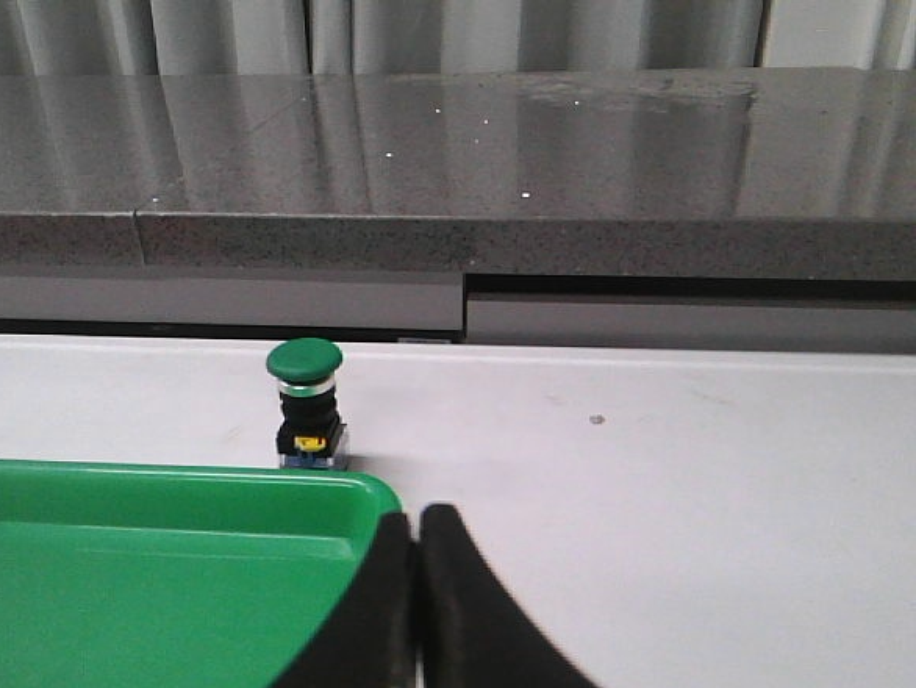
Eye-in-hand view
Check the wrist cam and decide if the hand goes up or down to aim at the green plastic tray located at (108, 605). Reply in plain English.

Camera frame says down.

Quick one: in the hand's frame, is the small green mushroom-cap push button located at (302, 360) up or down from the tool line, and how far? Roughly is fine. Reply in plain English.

Move the gripper 6 centimeters down.

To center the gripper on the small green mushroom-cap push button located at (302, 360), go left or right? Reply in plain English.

Left, as far as I can tell.

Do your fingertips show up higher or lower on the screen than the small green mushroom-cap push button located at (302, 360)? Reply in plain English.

In the image, the fingertips appear lower than the small green mushroom-cap push button located at (302, 360).

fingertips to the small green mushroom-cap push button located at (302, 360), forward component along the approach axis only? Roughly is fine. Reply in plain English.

26 centimeters or so.

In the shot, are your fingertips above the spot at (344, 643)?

Yes.

